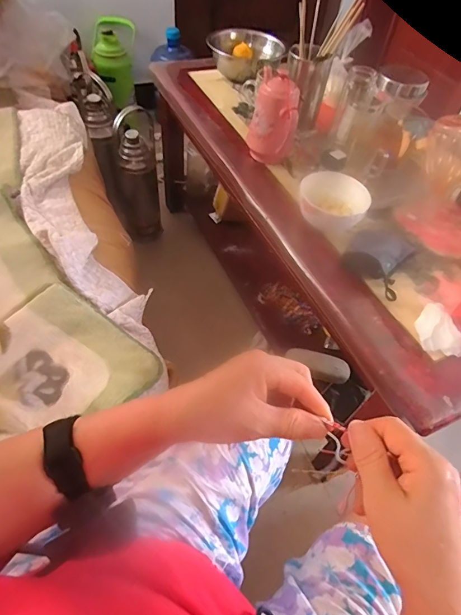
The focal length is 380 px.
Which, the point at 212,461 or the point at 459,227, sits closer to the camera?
the point at 212,461

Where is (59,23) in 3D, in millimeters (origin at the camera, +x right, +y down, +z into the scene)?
(-491, -816, 1104)

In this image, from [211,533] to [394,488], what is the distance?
10.82 inches

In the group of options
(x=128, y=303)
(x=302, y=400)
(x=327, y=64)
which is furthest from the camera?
(x=327, y=64)

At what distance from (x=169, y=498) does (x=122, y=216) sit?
107.9 centimetres

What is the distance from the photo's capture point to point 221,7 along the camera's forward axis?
1949 millimetres

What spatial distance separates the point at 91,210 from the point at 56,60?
2.096ft

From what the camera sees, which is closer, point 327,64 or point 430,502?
point 430,502

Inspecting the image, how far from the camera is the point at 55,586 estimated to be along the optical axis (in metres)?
0.27

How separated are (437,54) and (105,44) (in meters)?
1.60

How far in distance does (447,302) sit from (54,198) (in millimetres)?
777

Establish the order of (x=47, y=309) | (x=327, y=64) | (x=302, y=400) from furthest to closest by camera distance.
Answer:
1. (x=327, y=64)
2. (x=47, y=309)
3. (x=302, y=400)

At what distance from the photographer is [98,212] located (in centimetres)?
80.1

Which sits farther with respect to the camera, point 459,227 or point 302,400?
point 459,227

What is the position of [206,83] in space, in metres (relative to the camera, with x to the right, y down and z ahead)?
(-0.069, -0.633, 1.088)

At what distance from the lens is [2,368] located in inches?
22.93

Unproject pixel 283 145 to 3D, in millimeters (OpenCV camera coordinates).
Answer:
(111, -337, 799)

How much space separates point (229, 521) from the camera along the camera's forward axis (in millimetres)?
465

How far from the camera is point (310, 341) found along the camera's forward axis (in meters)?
1.02

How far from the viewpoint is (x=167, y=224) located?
1450mm

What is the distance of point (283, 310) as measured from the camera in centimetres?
107.3

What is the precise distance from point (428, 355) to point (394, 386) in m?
0.08

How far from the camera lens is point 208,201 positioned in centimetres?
125.4
